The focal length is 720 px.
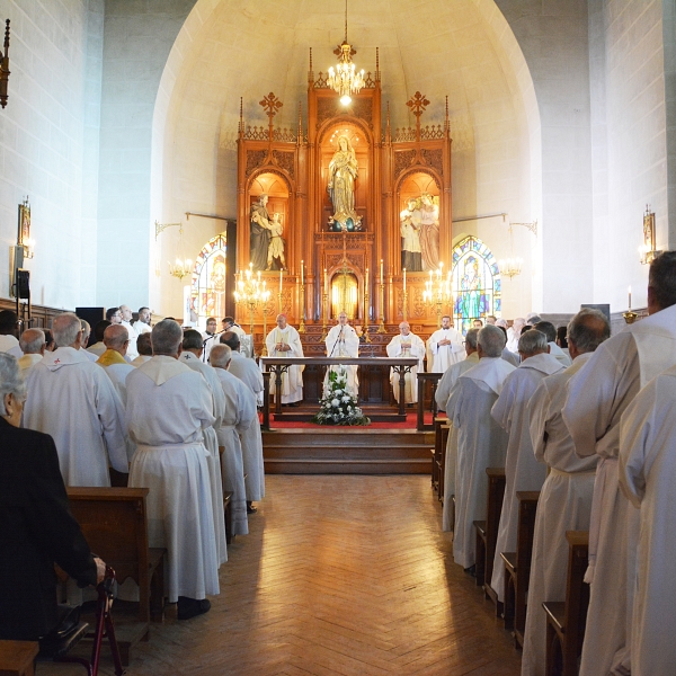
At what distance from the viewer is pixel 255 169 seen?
625 inches

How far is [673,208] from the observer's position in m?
10.9

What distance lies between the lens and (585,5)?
1427 cm

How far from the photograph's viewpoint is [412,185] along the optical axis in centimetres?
1659

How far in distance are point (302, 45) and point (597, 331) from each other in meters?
15.3

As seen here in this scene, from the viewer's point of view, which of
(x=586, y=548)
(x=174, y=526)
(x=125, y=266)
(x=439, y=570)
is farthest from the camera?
(x=125, y=266)

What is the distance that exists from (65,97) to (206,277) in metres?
5.22

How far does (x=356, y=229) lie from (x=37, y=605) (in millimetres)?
13986

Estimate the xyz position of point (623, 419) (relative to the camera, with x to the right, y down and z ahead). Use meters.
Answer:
(0.93, 0.27, 2.34)

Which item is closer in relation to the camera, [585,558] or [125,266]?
[585,558]

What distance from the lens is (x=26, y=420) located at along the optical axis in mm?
4605

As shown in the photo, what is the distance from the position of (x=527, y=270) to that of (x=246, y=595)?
1185cm

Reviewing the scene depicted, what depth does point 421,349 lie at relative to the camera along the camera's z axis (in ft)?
44.9

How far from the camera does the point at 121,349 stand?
5.45 m

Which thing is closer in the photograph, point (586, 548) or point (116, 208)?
point (586, 548)

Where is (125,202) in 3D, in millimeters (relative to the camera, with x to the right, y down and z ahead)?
(-4090, -2615, 13867)

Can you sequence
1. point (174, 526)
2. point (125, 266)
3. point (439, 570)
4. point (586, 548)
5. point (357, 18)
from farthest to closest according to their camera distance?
point (357, 18) → point (125, 266) → point (439, 570) → point (174, 526) → point (586, 548)

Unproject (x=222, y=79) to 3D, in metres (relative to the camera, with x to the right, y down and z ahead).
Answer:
(-2.61, -5.84, 16.27)

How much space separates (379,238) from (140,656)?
1267cm

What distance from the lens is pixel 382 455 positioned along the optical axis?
9.62m

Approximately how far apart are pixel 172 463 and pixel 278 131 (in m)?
13.8

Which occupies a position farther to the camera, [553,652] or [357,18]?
[357,18]

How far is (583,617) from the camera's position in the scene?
314cm
